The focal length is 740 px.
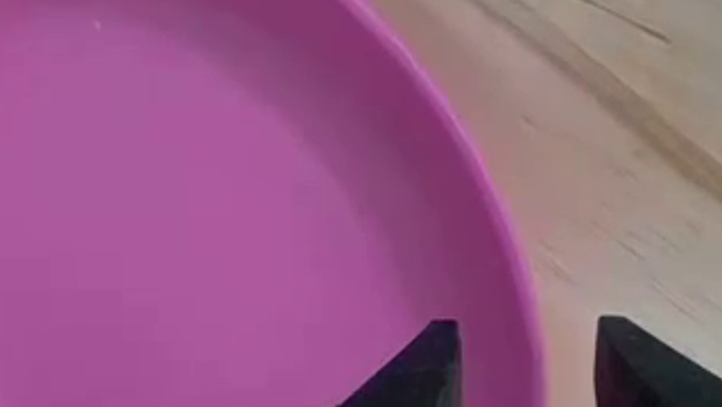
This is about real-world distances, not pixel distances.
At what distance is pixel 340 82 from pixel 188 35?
0.037 m

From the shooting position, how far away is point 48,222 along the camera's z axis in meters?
0.199

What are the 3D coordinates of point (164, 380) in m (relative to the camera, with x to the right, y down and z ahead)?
(-0.050, 0.046, 0.198)

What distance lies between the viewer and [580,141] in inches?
5.54

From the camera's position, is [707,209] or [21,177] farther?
[21,177]

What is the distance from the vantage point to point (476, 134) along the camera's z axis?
15.0cm

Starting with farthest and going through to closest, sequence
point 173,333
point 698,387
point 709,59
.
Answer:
1. point 173,333
2. point 709,59
3. point 698,387

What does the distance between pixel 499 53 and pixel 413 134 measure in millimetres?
23

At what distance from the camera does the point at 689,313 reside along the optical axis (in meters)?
0.140

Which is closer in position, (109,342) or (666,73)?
(666,73)

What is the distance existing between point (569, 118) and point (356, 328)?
0.222 ft

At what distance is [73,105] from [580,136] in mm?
119

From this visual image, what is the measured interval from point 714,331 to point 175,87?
127mm

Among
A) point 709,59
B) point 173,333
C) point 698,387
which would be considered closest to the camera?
point 698,387

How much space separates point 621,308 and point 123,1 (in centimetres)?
12.5

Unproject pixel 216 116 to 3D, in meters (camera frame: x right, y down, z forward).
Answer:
(-0.031, -0.019, 0.170)

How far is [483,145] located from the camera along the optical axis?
0.490 ft

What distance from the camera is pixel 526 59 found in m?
0.141

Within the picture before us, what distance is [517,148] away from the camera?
0.147 meters

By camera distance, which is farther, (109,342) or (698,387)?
(109,342)

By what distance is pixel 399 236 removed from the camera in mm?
157

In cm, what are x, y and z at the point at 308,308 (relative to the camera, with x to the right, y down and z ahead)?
(-1.1, 2.4, 17.3)

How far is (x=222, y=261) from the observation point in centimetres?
18.0
